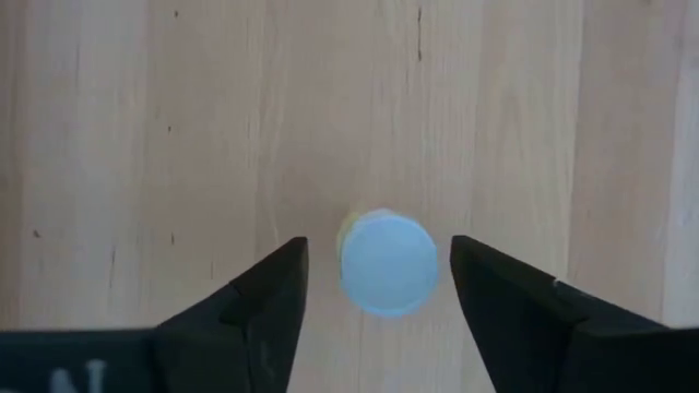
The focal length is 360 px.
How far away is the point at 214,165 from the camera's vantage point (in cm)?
14.7

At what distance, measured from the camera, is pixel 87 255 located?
14.4cm

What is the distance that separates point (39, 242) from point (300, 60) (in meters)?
0.131

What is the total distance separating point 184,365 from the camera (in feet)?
0.131

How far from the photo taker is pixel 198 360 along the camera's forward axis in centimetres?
4.3

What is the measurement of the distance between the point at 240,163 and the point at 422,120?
80mm

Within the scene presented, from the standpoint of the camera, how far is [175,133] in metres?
0.145

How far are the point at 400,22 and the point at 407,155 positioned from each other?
5.8 cm

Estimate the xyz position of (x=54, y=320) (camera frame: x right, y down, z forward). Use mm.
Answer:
(-121, 52, 143)

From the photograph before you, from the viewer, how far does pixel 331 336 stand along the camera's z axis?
5.98 inches

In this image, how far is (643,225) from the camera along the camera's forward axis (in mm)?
161

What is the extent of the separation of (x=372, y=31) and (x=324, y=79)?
0.029 m

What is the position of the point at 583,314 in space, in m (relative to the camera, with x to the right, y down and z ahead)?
(0.041, 0.021, 0.061)

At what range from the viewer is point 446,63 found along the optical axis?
0.153 metres

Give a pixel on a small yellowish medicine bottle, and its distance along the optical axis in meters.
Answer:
(389,262), 0.088 meters
